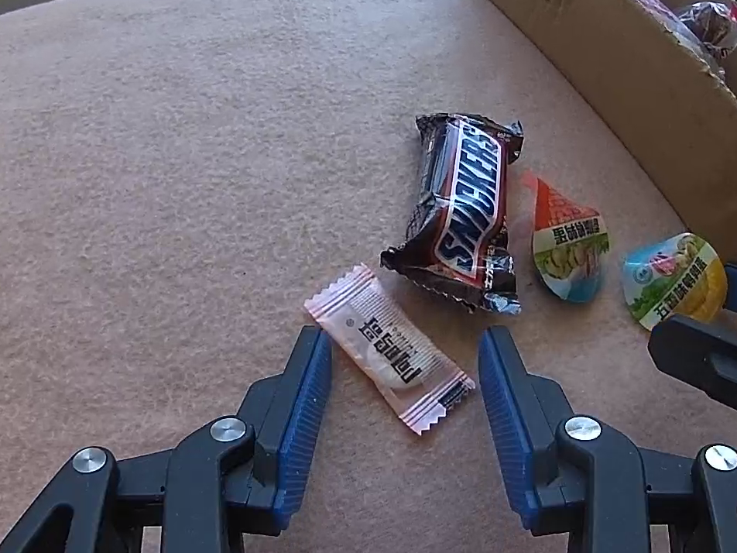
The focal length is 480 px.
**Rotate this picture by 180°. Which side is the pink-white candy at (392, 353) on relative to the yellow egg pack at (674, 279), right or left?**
right

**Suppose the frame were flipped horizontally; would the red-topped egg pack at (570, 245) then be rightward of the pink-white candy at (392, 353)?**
no

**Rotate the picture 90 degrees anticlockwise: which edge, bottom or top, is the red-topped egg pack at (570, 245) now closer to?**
top

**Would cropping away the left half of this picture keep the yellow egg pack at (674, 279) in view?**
yes

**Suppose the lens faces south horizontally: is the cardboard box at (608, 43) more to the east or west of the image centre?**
west

